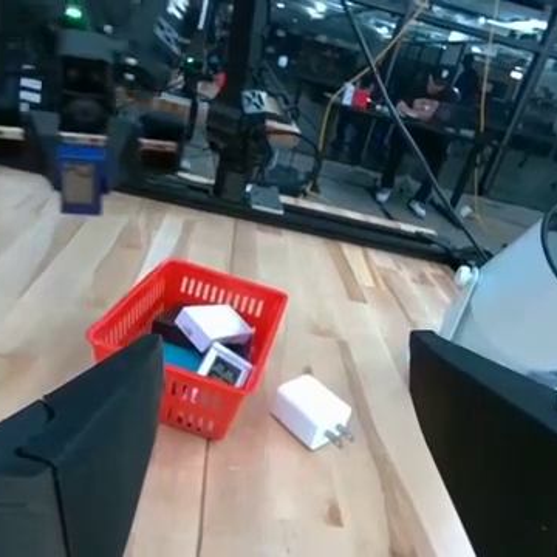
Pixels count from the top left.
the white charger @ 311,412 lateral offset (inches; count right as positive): 1.3
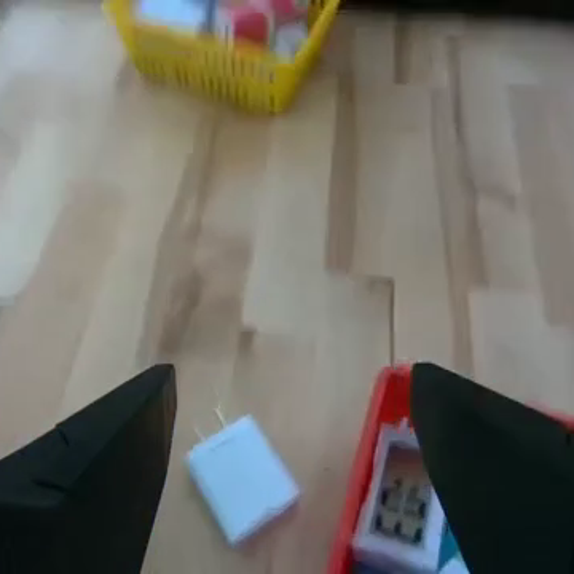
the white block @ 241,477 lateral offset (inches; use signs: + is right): -0.5
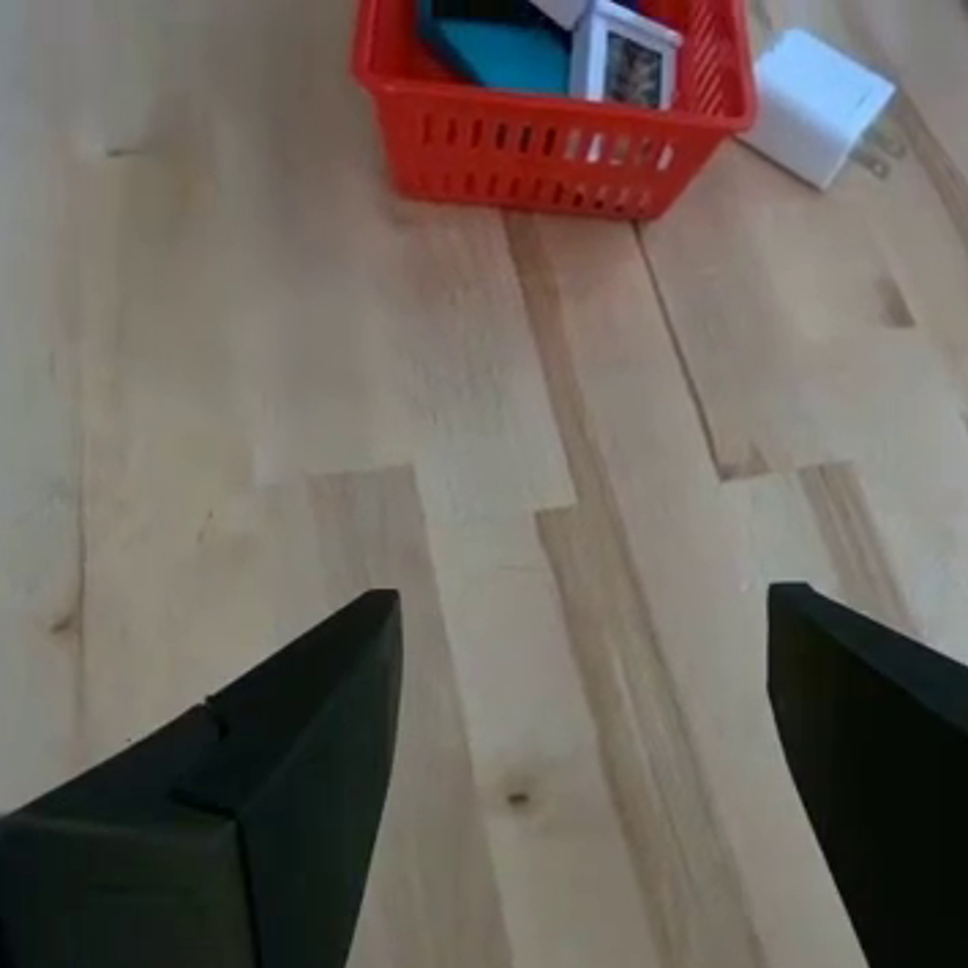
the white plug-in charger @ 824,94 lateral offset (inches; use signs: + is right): 3.7
